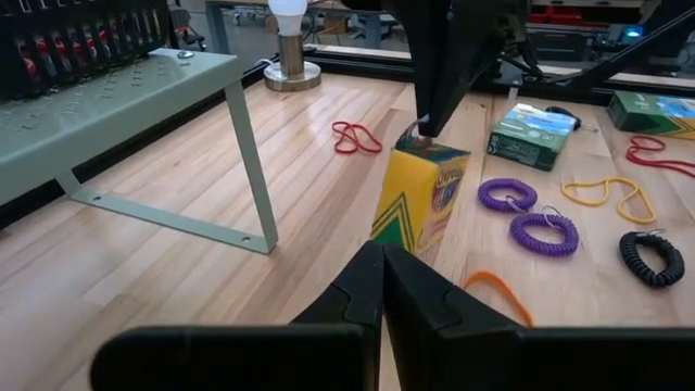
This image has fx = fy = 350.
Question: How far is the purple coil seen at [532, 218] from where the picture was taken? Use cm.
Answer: I'd estimate 30.7 cm.

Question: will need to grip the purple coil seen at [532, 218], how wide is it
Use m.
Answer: roughly 0.053 m

